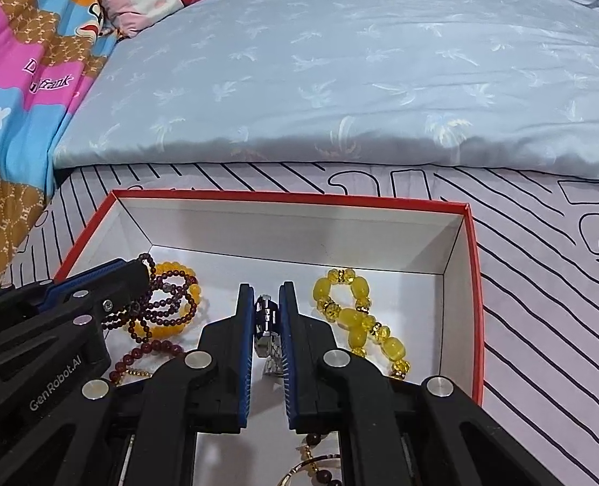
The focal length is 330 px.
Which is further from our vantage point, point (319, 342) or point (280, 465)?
point (280, 465)

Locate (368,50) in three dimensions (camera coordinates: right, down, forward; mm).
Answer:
(86, -222, 339)

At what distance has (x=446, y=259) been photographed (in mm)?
189

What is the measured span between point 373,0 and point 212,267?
54.9 cm

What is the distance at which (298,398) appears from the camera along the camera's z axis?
7.0 cm

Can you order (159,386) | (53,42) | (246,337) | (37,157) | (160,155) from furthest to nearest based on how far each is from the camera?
(53,42) → (37,157) → (160,155) → (246,337) → (159,386)

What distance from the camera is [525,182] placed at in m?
0.23

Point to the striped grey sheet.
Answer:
(588,282)

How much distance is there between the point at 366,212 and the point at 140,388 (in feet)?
0.45

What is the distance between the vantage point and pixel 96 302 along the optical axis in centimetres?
11.5

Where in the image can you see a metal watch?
(266, 318)

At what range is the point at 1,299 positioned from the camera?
0.334 feet

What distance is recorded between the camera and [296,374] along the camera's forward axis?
0.251 ft

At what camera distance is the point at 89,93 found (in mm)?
428

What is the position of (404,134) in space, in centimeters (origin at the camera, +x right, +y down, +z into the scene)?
(8.3, -8.3, 24.2)

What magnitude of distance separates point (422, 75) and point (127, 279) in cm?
31.3

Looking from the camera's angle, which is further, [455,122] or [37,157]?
[37,157]

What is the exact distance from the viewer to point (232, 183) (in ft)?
0.94

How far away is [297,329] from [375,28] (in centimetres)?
43.8
